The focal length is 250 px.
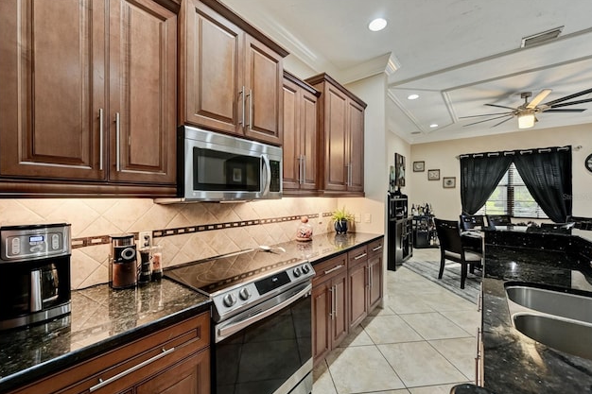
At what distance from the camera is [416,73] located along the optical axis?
3.44m

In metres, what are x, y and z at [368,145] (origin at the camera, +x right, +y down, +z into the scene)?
(0.93, -0.66, 3.26)

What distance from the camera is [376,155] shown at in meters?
3.19

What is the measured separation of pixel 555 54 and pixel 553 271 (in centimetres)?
301

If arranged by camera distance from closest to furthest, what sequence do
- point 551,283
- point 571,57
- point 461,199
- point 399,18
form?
point 551,283
point 399,18
point 571,57
point 461,199

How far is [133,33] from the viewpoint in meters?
1.23

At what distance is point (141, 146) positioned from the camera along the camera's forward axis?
125 centimetres

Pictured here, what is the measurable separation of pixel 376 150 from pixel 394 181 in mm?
3072

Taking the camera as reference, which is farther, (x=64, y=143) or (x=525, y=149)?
(x=525, y=149)

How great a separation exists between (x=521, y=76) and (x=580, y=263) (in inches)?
122

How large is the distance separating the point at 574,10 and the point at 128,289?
4.09 meters

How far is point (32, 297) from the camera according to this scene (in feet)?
3.09

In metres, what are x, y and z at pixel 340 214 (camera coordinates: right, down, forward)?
(0.57, 0.23, 3.22)

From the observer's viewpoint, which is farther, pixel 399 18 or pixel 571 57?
pixel 571 57

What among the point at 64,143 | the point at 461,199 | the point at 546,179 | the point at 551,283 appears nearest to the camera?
the point at 64,143

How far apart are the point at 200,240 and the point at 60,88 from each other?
116 cm

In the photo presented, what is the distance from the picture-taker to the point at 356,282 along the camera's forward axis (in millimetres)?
2498

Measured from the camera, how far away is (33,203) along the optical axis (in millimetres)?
1187

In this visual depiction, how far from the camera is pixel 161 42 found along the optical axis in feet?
4.38

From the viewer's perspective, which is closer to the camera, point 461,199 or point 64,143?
point 64,143

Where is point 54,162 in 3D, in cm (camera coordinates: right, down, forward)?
(-95, -14, 99)

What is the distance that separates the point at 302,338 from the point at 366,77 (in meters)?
3.06

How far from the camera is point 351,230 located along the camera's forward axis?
3.34 meters
